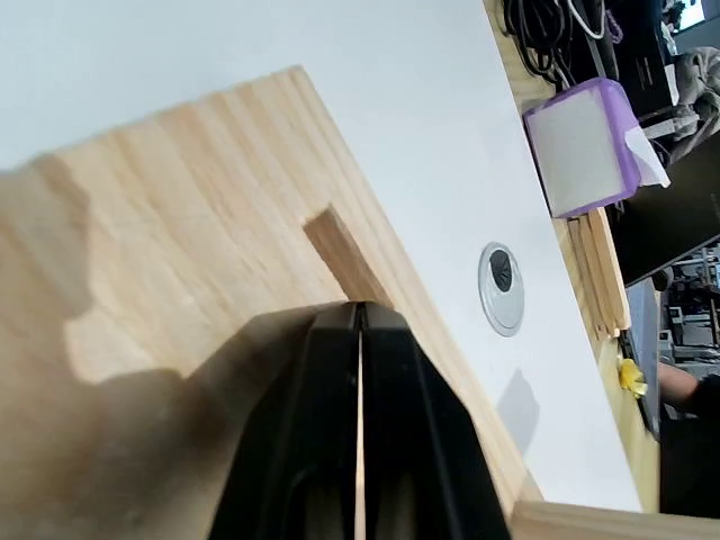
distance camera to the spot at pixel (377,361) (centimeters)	7.0
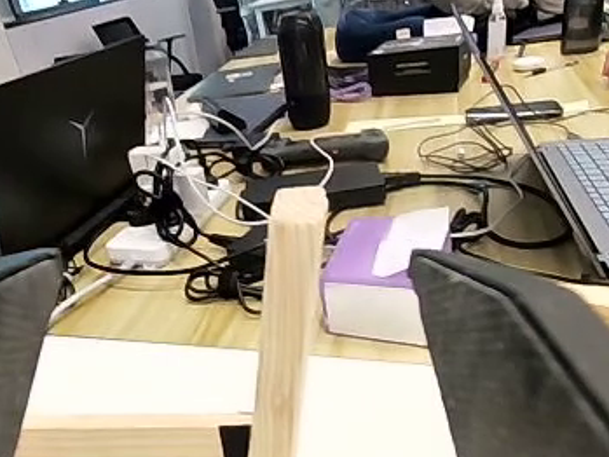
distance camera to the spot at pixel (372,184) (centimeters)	60.2
